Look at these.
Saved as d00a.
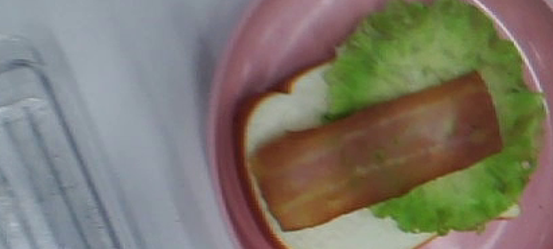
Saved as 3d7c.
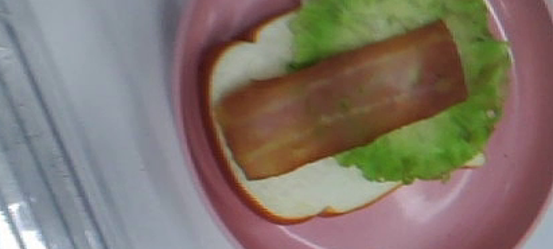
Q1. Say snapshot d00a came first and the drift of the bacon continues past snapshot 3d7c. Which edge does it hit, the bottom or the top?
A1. The top.

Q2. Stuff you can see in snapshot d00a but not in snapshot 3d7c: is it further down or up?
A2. Up.

